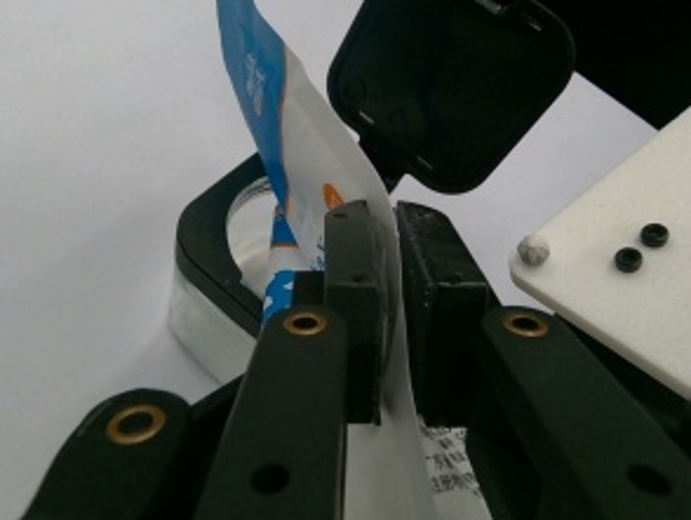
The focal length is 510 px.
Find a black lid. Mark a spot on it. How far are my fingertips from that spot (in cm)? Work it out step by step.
Where the fingertips would meet: pixel (377, 246), depth ~ 11.2 cm
Black lid: pixel (450, 71), depth ~ 17.6 cm
Forward = object depth - fingertip depth = 17.6 - 11.2 = 6.4 cm
Right of the fingertips ~ 3.1 cm
Down from the fingertips ~ -5.9 cm
Straight-line distance = sqrt(forward**2 + right**2 + down**2) = sqrt(6.4**2 + 3.1**2 + (-5.9)**2) = 9.2 cm
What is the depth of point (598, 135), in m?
0.422
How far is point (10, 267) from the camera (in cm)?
22.4
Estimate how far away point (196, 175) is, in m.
0.280
